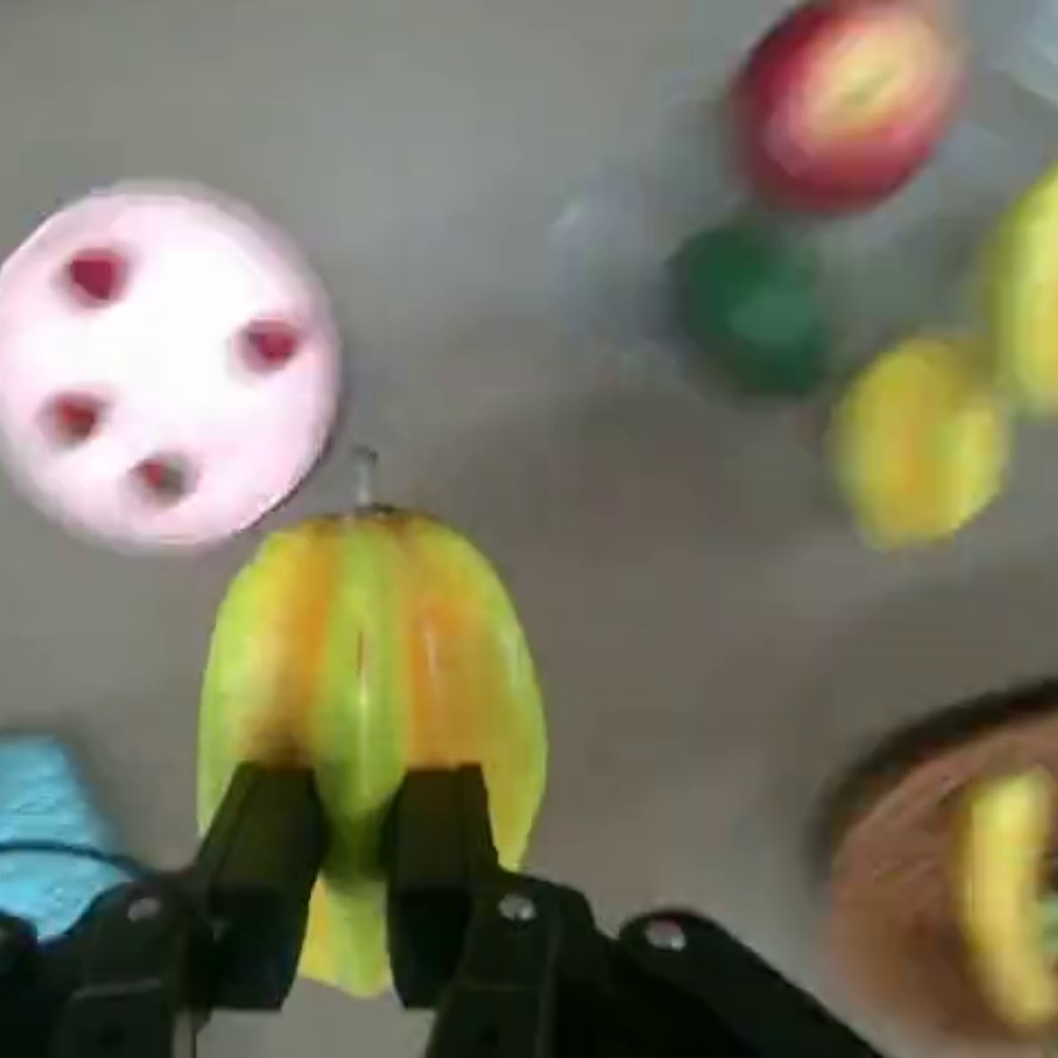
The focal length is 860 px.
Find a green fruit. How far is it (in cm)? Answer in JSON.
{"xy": [748, 292], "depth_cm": 40.4}
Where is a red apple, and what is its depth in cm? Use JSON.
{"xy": [845, 93], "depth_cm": 30.6}
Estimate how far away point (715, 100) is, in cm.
45.1
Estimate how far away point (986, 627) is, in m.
0.535
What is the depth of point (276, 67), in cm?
45.6
